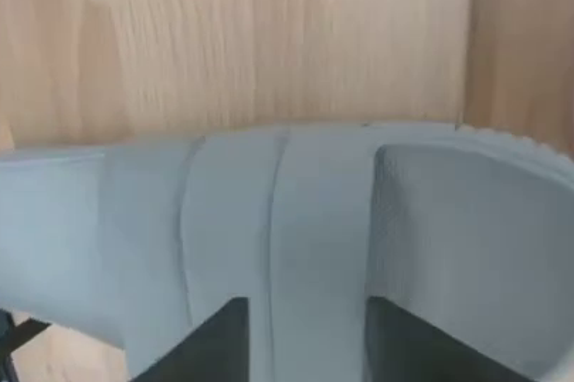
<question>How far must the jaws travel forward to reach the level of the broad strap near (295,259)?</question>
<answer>20 millimeters</answer>
